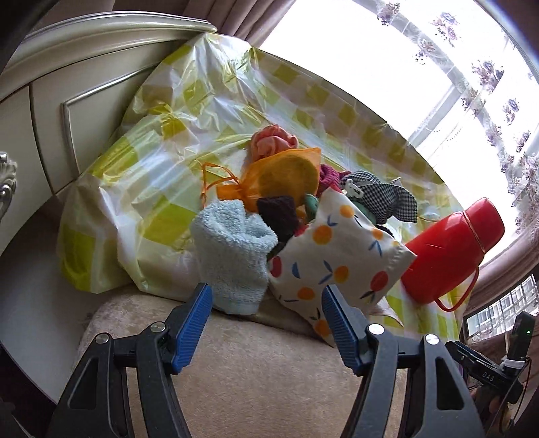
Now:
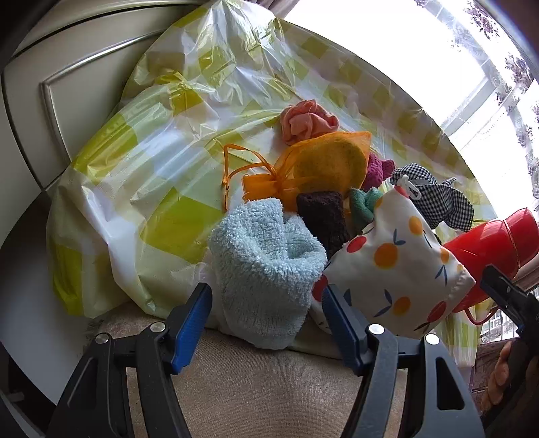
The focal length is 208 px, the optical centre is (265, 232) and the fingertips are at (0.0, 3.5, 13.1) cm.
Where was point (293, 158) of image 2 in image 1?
[255, 172]
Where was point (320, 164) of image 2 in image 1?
[277, 175]
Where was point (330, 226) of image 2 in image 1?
[284, 222]
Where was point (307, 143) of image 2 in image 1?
[265, 159]
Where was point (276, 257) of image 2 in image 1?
[235, 233]
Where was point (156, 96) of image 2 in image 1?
[151, 124]
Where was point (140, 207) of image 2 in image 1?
[139, 209]
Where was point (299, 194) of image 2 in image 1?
[259, 198]
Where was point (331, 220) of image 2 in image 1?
[284, 217]
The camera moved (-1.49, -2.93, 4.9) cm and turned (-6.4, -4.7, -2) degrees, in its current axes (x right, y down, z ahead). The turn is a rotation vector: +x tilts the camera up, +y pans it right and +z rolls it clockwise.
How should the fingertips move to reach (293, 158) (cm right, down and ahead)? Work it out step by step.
In image 1: (255, 172)
Lens distortion: too large to triangulate
Depth ~ 17.0 cm
Right of the camera ~ 2.4 cm
Down from the camera ~ -6.3 cm
From the fingertips = (right, down, depth) - fingertips = (2.4, -6.3, 17.0) - (0.0, 3.5, 13.1) = (2.4, -9.8, 3.9) cm
Is that point where the fingertips would close? no
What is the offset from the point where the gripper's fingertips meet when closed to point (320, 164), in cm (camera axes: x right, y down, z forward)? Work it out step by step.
In image 1: (277, 175)
Lens distortion: too large to triangulate
Depth ~ 17.4 cm
Right of the camera ~ 4.9 cm
Down from the camera ~ -6.1 cm
From the fingertips = (right, down, depth) - fingertips = (4.9, -6.1, 17.4) - (0.0, 3.5, 13.1) = (4.9, -9.6, 4.3) cm
Is that point where the fingertips would close? no
